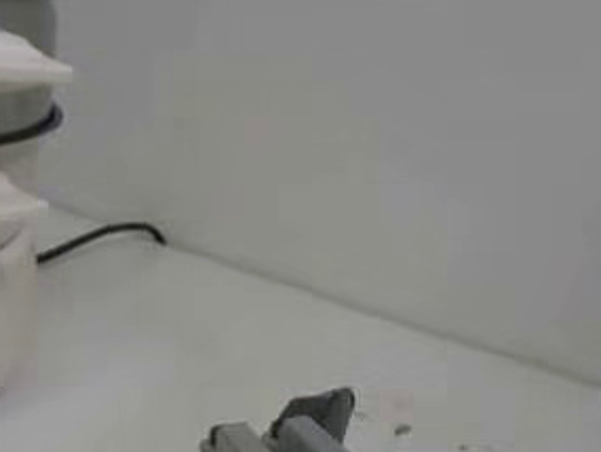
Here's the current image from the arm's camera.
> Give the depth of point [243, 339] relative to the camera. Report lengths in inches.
20.5 in.
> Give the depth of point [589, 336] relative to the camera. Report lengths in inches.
19.6 in.
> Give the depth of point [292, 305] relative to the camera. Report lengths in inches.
23.2 in.
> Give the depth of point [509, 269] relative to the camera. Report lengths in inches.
20.5 in.
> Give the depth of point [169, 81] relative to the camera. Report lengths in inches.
25.5 in.
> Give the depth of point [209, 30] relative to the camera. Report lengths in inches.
24.3 in.
